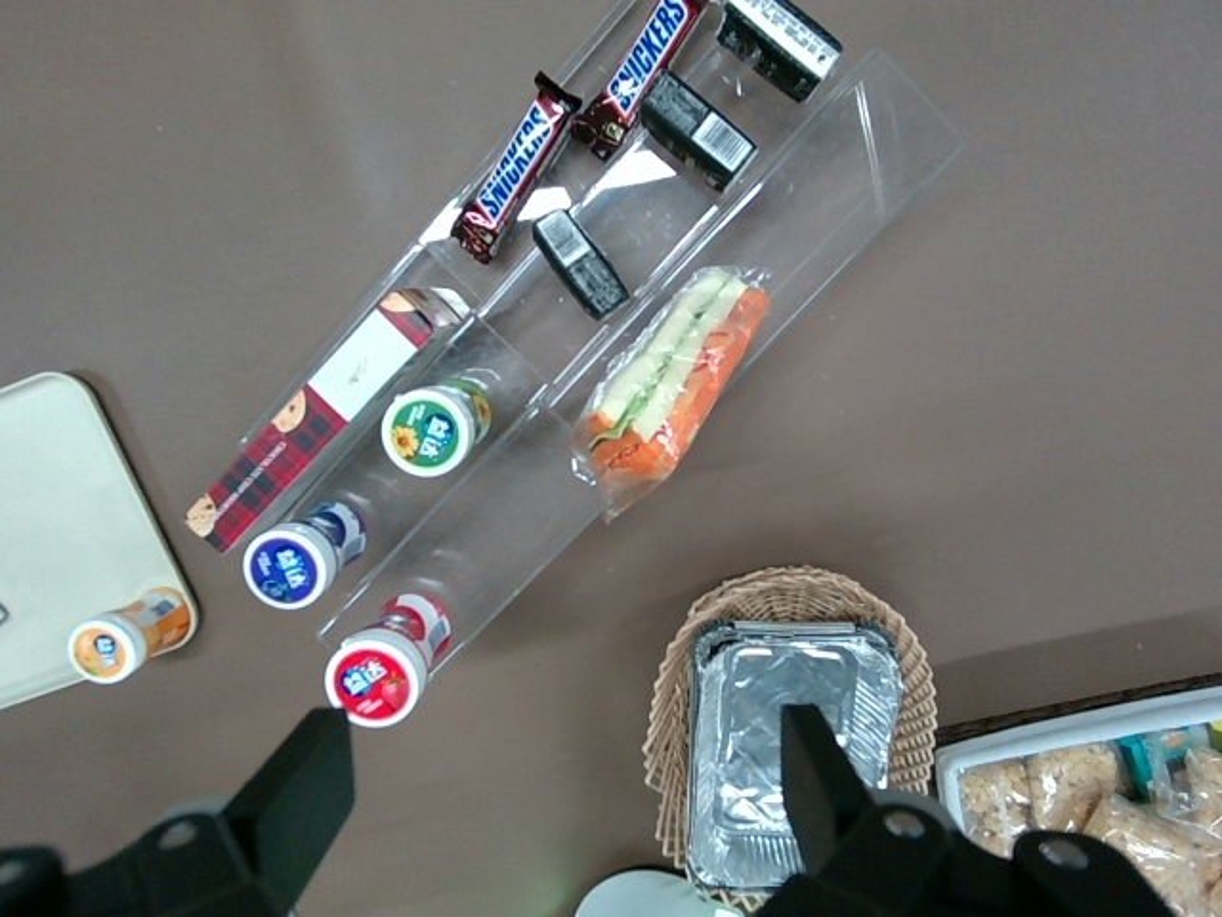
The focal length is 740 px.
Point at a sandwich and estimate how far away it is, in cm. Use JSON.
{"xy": [674, 394], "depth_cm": 38.3}
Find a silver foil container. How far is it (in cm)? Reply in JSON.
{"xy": [743, 742], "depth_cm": 60.7}
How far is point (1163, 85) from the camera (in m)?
0.55
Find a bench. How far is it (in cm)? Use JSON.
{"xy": [230, 213], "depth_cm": 59.9}
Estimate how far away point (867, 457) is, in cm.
61.3
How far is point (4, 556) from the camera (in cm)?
66.2
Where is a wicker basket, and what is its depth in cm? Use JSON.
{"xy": [764, 602], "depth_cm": 60.8}
